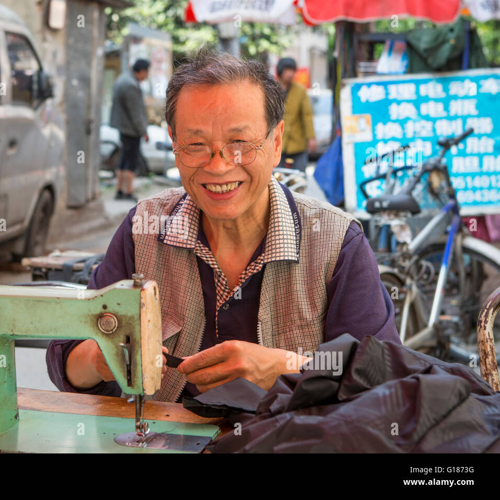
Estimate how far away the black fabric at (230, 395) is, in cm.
152.6
